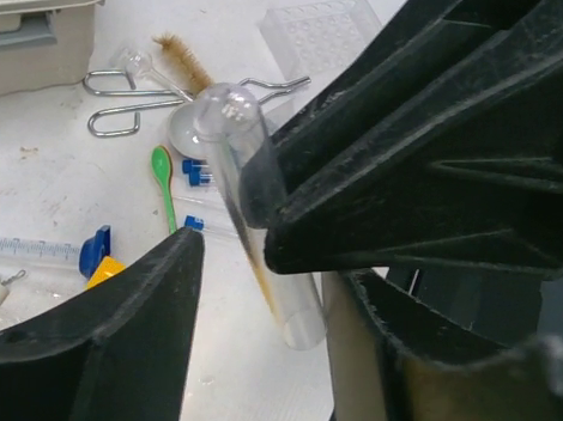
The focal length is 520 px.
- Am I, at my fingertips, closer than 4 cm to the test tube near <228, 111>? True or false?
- false
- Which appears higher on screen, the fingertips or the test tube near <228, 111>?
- the test tube near <228, 111>
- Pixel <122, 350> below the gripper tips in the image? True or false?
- true
